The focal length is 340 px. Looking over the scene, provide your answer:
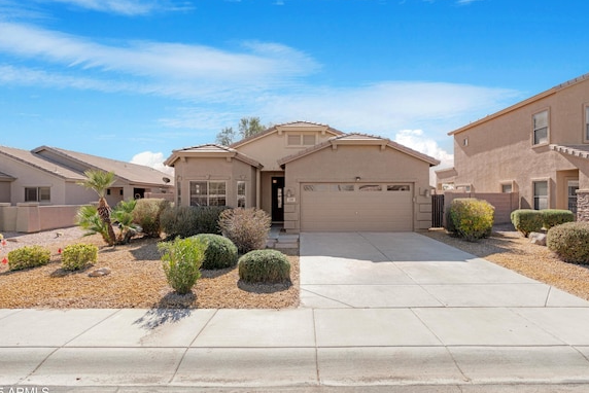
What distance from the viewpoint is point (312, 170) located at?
1527cm

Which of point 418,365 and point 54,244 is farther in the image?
point 54,244

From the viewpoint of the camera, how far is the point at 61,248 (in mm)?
11924

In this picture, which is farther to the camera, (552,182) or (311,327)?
(552,182)

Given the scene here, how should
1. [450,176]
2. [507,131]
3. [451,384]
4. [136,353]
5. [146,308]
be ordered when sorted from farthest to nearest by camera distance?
[450,176] → [507,131] → [146,308] → [136,353] → [451,384]

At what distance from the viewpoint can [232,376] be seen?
4.12 meters

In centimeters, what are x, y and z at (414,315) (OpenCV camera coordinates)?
(207, 204, 581)

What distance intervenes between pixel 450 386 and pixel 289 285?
413 cm

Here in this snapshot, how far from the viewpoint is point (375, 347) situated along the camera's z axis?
4.67 m

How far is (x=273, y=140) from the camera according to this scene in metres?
19.4

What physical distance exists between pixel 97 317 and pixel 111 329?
73 cm

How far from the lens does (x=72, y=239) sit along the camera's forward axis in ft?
50.3

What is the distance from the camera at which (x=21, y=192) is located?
22.9 meters

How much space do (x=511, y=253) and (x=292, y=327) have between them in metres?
8.87

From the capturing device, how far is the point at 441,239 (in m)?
13.4

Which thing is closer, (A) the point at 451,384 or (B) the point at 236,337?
(A) the point at 451,384

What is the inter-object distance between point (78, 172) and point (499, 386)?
28.8 metres

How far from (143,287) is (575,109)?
19310mm

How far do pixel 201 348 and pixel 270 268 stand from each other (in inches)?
117

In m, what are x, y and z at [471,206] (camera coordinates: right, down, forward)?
(6.80, 0.37, 12.88)

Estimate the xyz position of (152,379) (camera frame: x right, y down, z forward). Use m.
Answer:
(-1.66, 2.15, 4.08)

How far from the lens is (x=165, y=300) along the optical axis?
6.52m

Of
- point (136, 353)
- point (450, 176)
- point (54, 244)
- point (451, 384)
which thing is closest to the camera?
point (451, 384)
